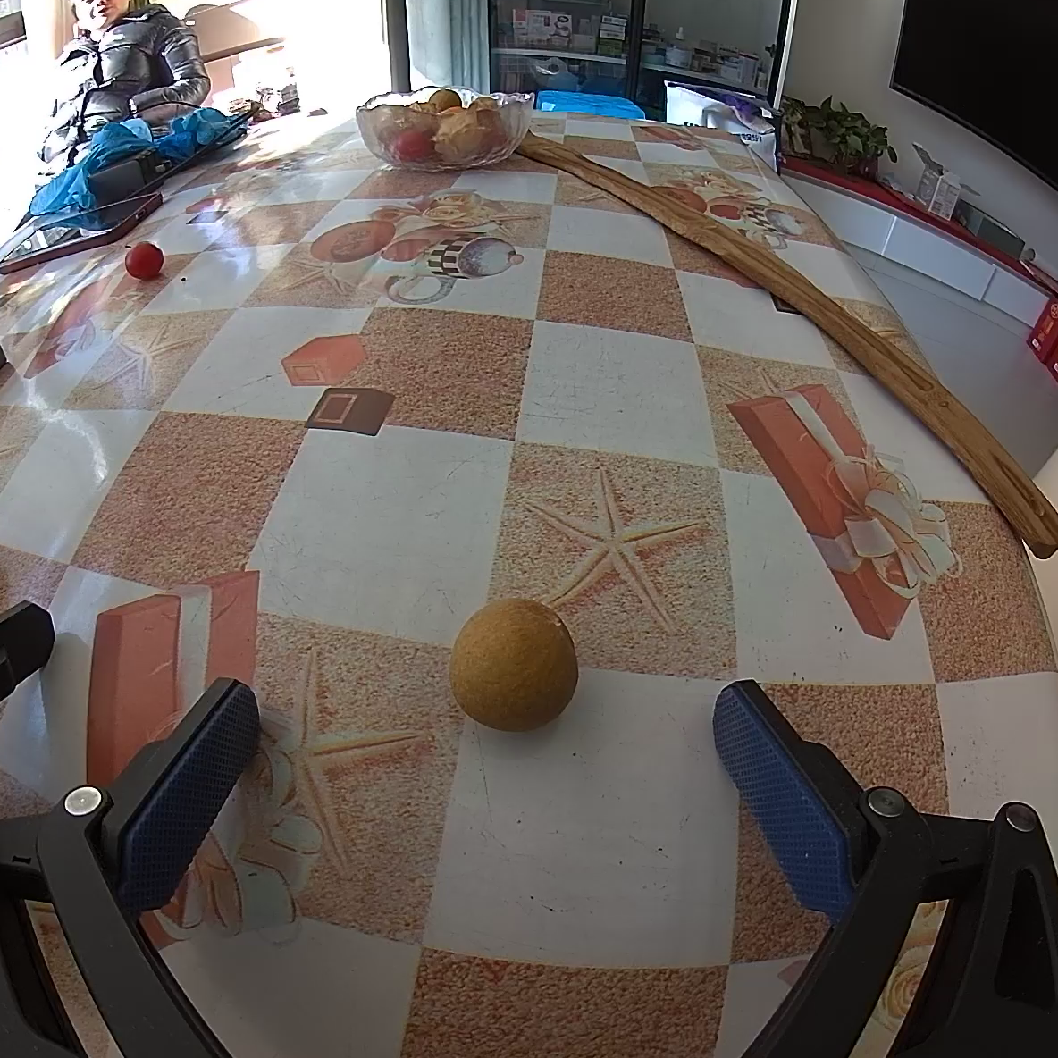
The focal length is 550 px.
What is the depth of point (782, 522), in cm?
14.2
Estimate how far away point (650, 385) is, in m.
0.176
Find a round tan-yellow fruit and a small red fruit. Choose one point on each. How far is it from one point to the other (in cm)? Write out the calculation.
Round tan-yellow fruit: at (511, 663), depth ≈ 9.7 cm
Small red fruit: at (144, 259), depth ≈ 22.7 cm
Gap in the image plane ≈ 24.9 cm
Depth gap = 22.7 - 9.7 = 13.0 cm
Distance = √(gap in the image plane² + depth gap²) = √(24.9² + 13.0²) = 28.1 cm
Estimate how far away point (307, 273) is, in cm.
22.5
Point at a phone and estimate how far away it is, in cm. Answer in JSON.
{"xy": [54, 235], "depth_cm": 30.8}
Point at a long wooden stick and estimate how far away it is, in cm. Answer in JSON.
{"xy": [908, 381], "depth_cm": 16.6}
